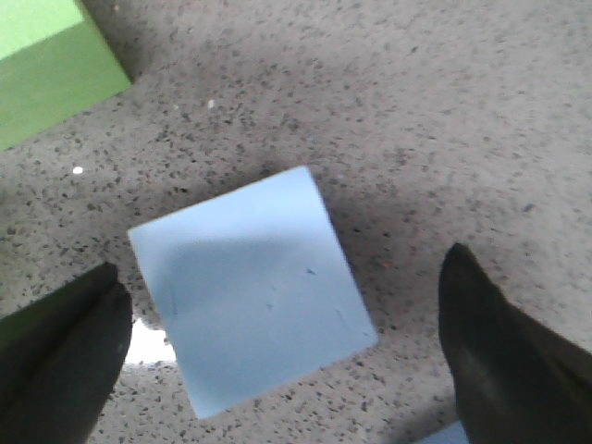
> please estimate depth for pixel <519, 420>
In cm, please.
7.4 cm
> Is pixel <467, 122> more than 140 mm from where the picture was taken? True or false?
true
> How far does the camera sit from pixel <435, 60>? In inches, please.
8.4 in
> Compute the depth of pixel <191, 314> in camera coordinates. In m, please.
0.134 m
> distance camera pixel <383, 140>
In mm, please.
207 mm
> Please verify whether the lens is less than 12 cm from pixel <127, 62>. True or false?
false
